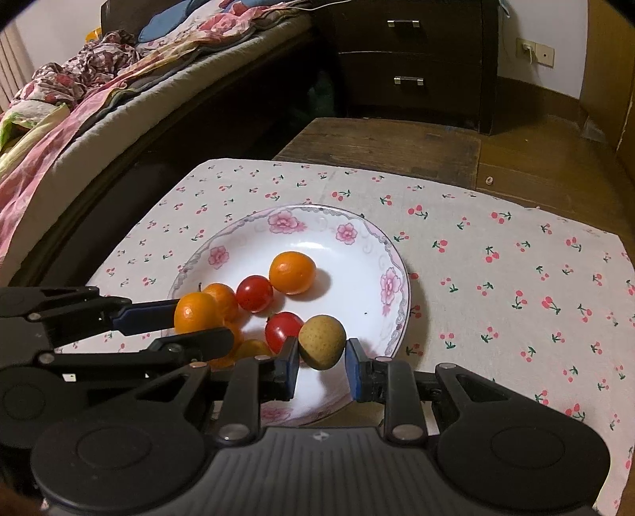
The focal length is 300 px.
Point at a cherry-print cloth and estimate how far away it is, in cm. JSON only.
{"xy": [516, 278], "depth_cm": 20.4}
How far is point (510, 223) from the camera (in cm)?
23.0
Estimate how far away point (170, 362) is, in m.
0.114
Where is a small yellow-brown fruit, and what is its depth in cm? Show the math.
Location: (321, 341)
Edges: (312, 368), (329, 316)
Size in pixels = sqrt((329 - 312)^2 + (368 - 316)^2) = 55 px
Real size: about 2.8 cm
Distance from the camera = focal length * real size / size in pixels = 300 * 2.8 / 55 = 15.3 cm
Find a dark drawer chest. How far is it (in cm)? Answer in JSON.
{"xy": [412, 59], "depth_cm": 68.5}
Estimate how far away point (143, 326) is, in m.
0.155
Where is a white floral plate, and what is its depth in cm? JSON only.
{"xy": [357, 237], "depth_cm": 23.3}
